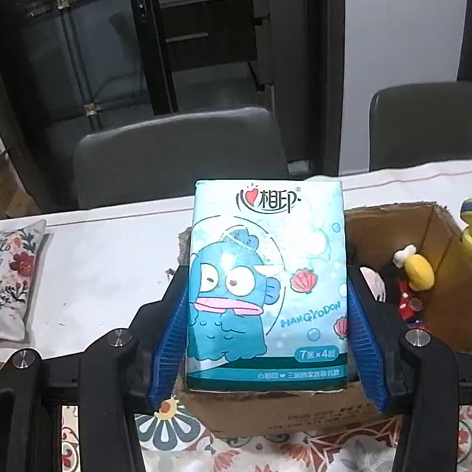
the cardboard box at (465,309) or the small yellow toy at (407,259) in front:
the cardboard box
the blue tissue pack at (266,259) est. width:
5 cm
